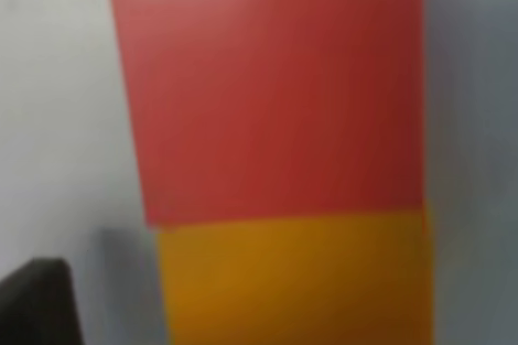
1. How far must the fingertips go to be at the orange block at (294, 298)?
12 millimetres
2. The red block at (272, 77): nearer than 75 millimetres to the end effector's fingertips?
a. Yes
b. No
a
